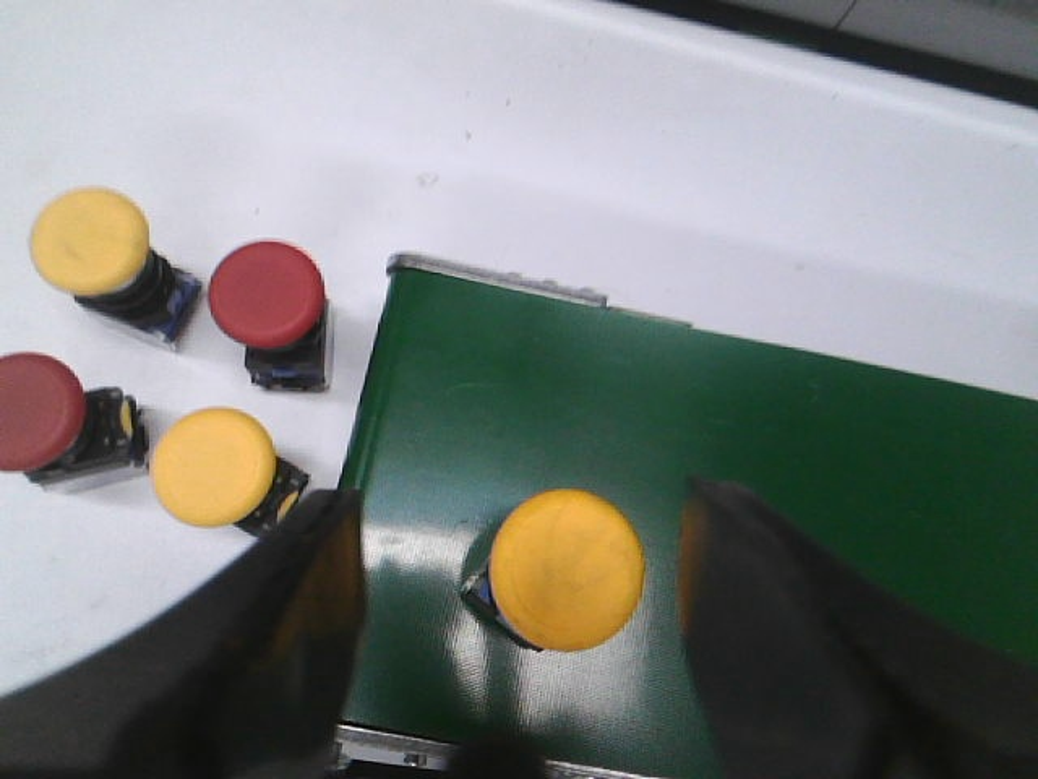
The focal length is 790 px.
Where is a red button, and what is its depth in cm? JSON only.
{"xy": [265, 288], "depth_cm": 27.0}
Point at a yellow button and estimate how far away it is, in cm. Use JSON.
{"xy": [568, 559], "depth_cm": 19.9}
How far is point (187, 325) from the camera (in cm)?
34.0
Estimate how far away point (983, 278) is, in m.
0.388
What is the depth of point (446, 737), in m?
0.245
